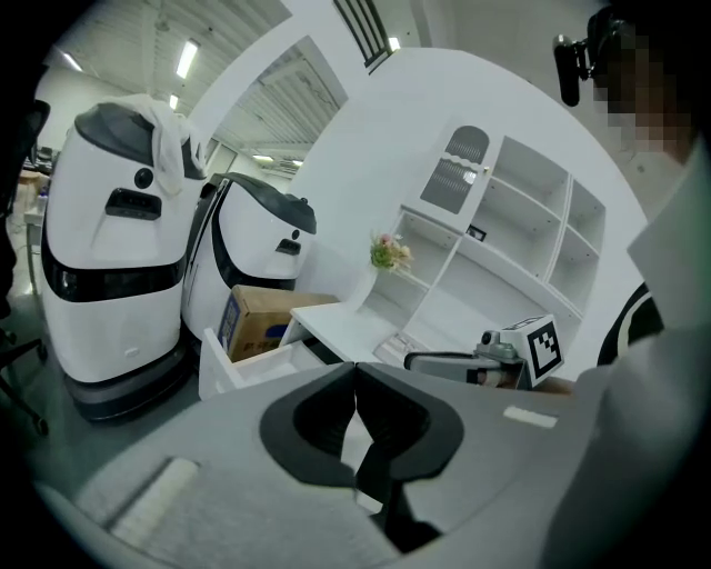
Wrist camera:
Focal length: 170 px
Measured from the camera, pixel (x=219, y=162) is three thousand eight hundred thirty-eight millimetres away.
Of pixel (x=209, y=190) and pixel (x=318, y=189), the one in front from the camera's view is pixel (x=209, y=190).
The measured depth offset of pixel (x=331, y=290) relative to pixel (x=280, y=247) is three hundred eighty-four millimetres.
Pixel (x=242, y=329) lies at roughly four hundred seventy-nine millimetres from the camera.
